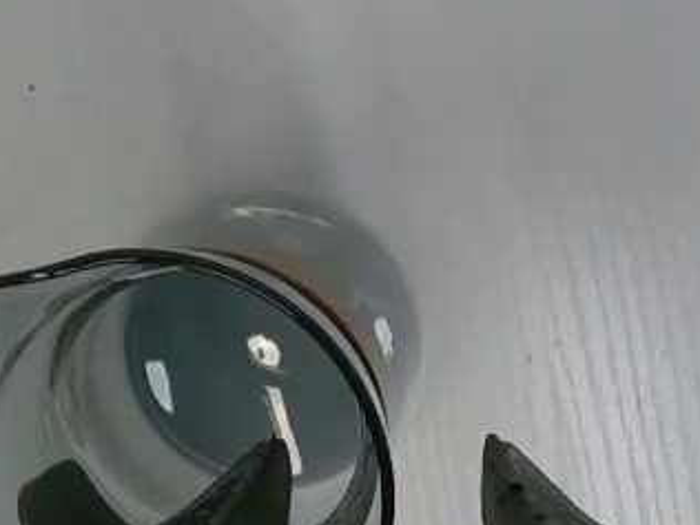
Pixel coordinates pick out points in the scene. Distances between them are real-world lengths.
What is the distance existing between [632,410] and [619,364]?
15mm

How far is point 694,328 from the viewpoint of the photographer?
0.245 m

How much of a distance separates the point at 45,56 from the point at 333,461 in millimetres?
137

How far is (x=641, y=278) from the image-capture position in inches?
9.63

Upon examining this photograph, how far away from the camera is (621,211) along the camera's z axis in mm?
244

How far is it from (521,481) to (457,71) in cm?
15.3

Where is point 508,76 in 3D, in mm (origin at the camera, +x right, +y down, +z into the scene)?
(44, -51, 243)

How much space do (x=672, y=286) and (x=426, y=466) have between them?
8.8 centimetres

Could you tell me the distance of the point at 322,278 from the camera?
249 millimetres

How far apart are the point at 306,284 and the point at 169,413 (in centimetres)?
5.2

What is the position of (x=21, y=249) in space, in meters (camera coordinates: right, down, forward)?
(-0.093, -0.003, 0.253)

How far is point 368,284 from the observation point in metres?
0.248

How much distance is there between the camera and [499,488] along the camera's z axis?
11.8 centimetres

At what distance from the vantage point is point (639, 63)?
0.241 metres

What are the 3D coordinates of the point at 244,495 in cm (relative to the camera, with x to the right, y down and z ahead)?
(-1.4, 3.0, 11.2)

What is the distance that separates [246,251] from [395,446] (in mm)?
71

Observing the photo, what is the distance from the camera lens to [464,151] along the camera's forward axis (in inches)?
9.65

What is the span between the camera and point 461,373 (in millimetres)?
249
